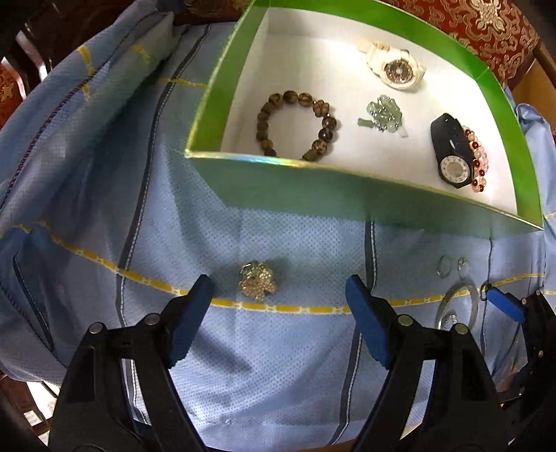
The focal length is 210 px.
* **true width of the glittering gold-and-crystal brooch:** 0.8 inches
* **the green box or the white watch at (396, 68) farther away:** The white watch
* **sensor-to-glittering gold-and-crystal brooch distance:** 4.5 inches
* **the green box at (313, 188) ↔ the black watch at (452, 156) distance:** 5.3 inches
* **distance camera to the blue striped cloth:** 4.4 inches
